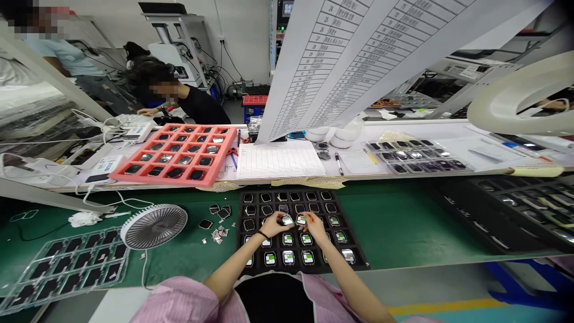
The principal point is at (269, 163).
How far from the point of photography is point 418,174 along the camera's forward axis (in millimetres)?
496

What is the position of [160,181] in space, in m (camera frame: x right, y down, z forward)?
(-0.332, 0.075, 0.437)

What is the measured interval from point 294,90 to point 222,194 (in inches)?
27.81

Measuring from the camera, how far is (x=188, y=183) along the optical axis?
0.43 metres

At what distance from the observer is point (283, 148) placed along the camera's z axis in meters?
0.57

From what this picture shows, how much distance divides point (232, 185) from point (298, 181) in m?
0.23

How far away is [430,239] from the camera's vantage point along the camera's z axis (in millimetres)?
571

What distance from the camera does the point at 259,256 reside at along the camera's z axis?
481 mm

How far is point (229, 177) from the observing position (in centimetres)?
47.5

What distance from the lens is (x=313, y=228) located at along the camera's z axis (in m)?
0.44

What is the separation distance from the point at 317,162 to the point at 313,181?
3.61 inches

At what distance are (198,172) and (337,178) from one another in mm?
462

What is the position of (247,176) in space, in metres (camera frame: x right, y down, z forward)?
(-0.071, 0.060, 0.478)

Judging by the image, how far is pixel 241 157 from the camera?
538 millimetres

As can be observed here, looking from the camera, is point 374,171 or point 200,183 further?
point 374,171

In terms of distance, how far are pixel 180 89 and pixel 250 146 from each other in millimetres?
870

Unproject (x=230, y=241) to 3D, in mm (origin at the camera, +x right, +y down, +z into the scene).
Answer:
(-146, 402, 549)

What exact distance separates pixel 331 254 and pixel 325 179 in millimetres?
276

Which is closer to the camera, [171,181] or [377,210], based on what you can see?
[171,181]

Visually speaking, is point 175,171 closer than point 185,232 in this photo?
Yes

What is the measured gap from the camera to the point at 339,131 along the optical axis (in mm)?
546

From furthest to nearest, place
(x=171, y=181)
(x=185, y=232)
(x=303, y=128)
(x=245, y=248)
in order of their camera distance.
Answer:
(x=185, y=232)
(x=171, y=181)
(x=245, y=248)
(x=303, y=128)

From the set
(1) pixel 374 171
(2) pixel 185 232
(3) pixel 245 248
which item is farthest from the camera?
(2) pixel 185 232
